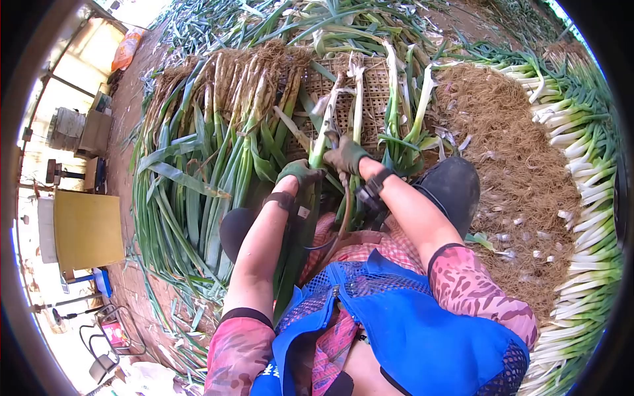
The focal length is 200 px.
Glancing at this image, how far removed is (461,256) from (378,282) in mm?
130

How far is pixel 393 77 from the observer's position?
612mm

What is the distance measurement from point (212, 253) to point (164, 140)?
0.434 meters

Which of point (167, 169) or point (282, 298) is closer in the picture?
point (282, 298)

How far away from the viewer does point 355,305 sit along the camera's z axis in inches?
8.37

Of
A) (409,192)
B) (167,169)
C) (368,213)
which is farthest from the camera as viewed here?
(368,213)

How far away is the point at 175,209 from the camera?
23.03 inches

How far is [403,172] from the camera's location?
68.9cm

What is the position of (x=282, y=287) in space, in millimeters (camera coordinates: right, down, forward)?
(-86, 188, 418)

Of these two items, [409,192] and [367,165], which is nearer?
[409,192]

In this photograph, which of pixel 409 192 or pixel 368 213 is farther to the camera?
pixel 368 213

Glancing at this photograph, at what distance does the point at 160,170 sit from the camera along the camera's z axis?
1.664ft

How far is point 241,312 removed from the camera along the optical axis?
0.229 meters

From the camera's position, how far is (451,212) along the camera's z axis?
0.371m

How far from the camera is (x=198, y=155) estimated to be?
0.594 metres

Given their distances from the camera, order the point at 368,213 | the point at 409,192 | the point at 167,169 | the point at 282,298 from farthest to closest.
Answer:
the point at 368,213, the point at 167,169, the point at 282,298, the point at 409,192

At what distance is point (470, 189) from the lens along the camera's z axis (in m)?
0.357

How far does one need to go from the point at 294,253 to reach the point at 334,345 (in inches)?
11.09

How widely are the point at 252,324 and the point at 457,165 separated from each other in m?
0.487

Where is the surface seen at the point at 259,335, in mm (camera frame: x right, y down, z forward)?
(-75, 161, 201)

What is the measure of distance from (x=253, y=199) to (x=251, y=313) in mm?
408

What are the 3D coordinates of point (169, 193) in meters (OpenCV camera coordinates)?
(-0.545, -0.036, 0.581)

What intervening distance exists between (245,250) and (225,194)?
30.2cm
